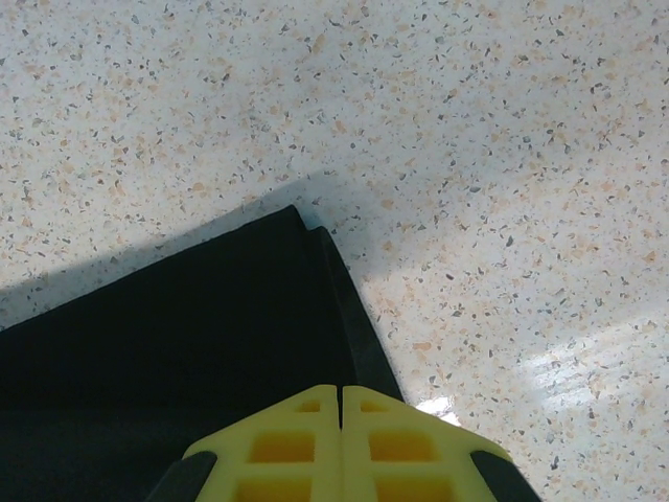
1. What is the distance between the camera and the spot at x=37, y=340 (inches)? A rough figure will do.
It's roughly 6 inches from the lens.
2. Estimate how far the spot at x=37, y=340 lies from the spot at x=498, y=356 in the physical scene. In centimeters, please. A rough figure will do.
Approximately 19 centimeters.
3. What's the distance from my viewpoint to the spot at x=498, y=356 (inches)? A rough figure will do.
Looks like 7 inches.
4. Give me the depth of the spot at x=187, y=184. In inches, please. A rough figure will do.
Estimated at 7 inches.
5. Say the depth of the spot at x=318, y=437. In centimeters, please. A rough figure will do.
7 centimeters, roughly.
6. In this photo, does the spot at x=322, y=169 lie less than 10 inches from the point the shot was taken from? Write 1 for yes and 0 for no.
1
